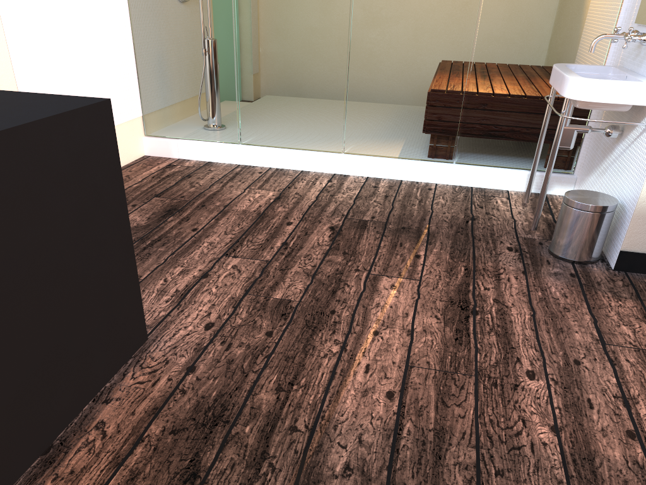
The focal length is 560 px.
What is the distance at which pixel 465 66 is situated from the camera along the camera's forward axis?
313 centimetres

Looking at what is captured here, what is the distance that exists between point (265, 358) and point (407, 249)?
102 centimetres

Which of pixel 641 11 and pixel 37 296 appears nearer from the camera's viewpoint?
pixel 37 296

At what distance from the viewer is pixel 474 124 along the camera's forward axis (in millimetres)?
3263

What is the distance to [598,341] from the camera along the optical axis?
191 centimetres

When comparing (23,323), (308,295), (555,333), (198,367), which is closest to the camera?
(23,323)

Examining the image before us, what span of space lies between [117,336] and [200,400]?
0.32m

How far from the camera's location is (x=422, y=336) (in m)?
1.91

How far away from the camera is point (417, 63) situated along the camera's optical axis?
3181 mm

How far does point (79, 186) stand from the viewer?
1.36m

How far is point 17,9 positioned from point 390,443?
2.51 meters

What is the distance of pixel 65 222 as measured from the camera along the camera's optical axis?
4.36 ft

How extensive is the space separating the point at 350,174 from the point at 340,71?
24.7 inches

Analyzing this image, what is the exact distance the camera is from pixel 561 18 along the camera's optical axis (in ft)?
9.60

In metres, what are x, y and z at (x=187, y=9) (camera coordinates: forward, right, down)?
(3.33, -0.81, -1.52)

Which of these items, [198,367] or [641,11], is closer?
[198,367]

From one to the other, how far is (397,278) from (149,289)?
0.98 meters

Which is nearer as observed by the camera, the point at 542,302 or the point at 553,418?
the point at 553,418

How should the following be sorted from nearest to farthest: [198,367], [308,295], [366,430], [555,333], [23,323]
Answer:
[23,323] → [366,430] → [198,367] → [555,333] → [308,295]

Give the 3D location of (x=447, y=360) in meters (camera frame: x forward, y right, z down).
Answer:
(1.79, 0.40, 0.31)

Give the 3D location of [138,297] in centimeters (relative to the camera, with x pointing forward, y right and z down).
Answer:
(173, -57, 10)

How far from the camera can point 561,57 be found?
3.00 m

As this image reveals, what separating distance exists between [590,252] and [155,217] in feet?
6.70
